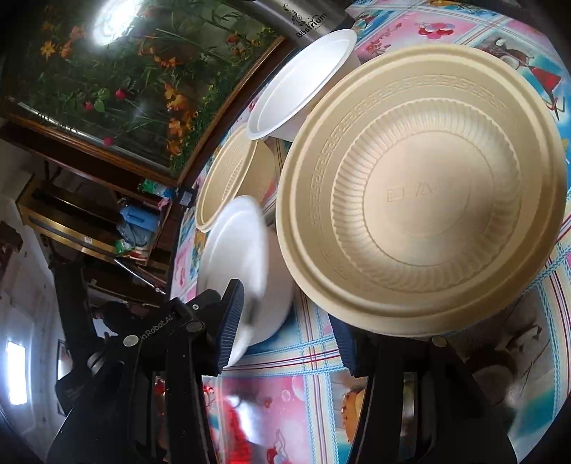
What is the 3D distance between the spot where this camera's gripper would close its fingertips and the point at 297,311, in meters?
0.029

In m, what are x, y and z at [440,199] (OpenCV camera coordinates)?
(0.083, -0.018, 0.093)

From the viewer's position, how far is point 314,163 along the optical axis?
132 millimetres

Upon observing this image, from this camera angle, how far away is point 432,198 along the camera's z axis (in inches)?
3.80

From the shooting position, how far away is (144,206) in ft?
4.990

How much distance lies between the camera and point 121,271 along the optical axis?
322.3 centimetres

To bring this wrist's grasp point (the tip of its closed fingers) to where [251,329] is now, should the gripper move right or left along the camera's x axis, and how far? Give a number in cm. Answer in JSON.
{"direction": "left", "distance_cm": 2.0}

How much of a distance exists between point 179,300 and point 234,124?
499 mm

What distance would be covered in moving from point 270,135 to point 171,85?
1206 millimetres

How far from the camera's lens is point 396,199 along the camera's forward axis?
11.5 centimetres

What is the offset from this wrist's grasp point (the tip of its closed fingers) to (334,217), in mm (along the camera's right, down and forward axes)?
(30, -46, 1)

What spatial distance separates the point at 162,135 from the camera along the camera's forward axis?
115.3 cm

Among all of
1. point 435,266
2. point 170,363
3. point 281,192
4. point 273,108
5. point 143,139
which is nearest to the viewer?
point 170,363

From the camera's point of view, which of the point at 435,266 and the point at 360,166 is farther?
the point at 360,166

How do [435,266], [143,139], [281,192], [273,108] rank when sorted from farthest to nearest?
[143,139] → [273,108] → [281,192] → [435,266]

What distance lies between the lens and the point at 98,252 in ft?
5.667

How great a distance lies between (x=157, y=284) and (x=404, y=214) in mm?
2367

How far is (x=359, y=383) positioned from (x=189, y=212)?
0.590m

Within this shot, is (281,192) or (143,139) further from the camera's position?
(143,139)

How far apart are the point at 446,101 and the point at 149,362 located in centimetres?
19.1

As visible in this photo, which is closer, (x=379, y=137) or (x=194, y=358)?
(x=194, y=358)

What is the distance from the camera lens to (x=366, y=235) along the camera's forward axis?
125mm

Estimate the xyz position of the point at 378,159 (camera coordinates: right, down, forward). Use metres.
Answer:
(0.065, -0.050, 0.133)

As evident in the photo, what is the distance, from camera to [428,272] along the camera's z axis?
0.088 m

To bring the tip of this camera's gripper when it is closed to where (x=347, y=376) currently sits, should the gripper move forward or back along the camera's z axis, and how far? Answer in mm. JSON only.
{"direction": "back", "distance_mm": 29}

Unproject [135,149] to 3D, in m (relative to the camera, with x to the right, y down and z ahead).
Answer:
(-1.013, -0.576, 1.180)

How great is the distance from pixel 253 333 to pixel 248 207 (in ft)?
0.307
